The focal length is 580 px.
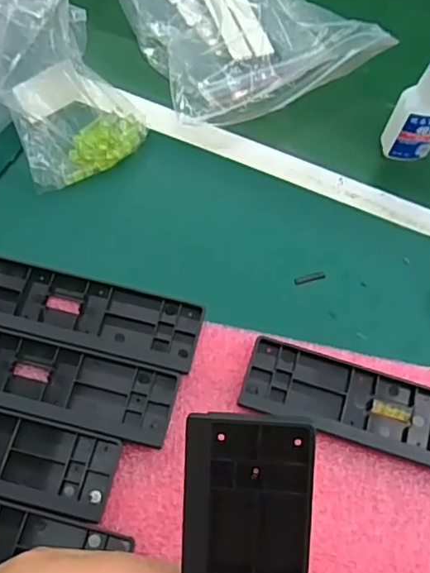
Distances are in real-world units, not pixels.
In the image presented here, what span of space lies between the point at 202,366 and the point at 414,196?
243 millimetres

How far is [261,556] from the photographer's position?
19.0 centimetres

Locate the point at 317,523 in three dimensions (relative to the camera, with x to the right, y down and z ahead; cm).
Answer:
(5.2, 12.1, 28.7)

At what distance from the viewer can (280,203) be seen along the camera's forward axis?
397 millimetres

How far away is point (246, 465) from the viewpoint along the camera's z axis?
0.617ft

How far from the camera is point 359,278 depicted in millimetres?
377

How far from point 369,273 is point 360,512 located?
153 millimetres

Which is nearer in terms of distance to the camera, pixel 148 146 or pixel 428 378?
pixel 428 378

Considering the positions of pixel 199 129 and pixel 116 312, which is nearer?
pixel 116 312

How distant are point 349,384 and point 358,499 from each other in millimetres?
61

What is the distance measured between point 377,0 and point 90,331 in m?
0.497

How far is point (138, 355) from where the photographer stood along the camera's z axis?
313mm

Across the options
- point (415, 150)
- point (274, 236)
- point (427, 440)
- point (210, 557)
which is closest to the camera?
point (210, 557)

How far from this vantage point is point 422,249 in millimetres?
388

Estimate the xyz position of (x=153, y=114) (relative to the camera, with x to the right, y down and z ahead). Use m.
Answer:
(-0.043, -0.120, 0.412)

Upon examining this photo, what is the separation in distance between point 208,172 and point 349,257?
0.113 m

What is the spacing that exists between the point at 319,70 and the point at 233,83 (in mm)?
69

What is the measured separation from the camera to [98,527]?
27.6cm

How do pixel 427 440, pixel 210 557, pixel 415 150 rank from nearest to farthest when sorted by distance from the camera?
pixel 210 557 < pixel 427 440 < pixel 415 150

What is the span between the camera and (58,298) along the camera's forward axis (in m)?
0.330

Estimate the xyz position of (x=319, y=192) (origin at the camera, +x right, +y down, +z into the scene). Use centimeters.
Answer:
(7.2, -6.4, 40.6)

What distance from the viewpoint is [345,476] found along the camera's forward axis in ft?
0.980

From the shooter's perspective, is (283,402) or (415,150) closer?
(283,402)
